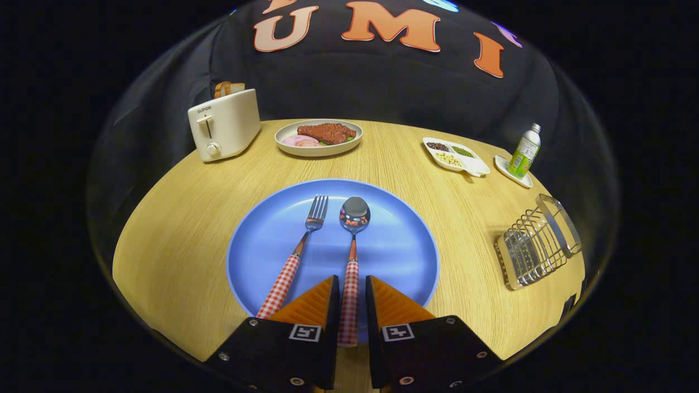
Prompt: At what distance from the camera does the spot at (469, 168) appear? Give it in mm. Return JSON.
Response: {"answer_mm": 328}

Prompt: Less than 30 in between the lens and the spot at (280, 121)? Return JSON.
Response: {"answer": true}

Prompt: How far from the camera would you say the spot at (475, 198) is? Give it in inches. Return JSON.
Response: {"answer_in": 10.5}

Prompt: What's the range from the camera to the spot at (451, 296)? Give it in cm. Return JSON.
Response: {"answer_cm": 13.5}

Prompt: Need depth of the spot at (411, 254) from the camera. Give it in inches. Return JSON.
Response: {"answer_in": 6.7}

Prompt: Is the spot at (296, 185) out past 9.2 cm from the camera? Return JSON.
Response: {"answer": true}

